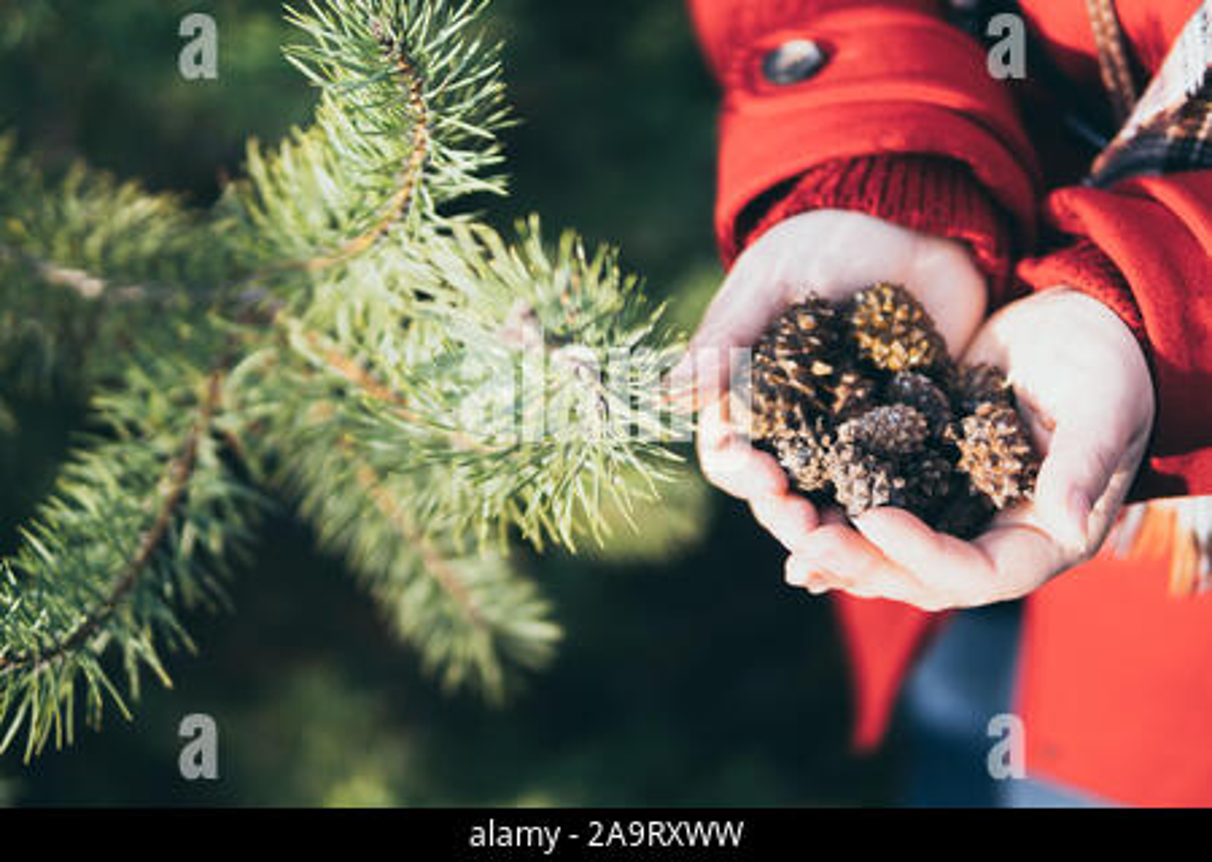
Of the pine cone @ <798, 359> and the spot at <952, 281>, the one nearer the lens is the pine cone @ <798, 359>.
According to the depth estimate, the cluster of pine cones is 32.2 cm from the camera.
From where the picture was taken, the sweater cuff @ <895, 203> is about 37.1 cm away.
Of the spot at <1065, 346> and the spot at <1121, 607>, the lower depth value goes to the spot at <1065, 346>.
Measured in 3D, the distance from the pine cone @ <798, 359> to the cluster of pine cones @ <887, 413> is 3.2 cm.
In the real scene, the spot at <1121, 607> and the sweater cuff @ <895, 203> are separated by 24.1 cm, point to point.
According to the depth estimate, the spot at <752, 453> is 32.0 cm from the camera.
